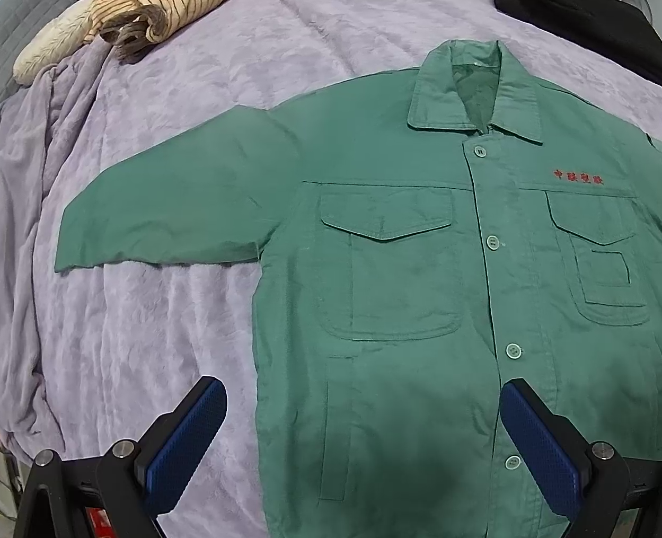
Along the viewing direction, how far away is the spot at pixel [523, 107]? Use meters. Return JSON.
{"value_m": 0.327}

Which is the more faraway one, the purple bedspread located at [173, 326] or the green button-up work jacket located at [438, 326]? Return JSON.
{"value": "purple bedspread"}

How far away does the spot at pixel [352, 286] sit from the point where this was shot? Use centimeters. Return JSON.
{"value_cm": 30.1}

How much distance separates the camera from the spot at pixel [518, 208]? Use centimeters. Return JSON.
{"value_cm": 29.8}

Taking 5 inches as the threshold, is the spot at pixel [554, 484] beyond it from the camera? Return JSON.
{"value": false}

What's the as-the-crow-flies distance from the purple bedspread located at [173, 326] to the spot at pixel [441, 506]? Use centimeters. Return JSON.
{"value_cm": 32.5}

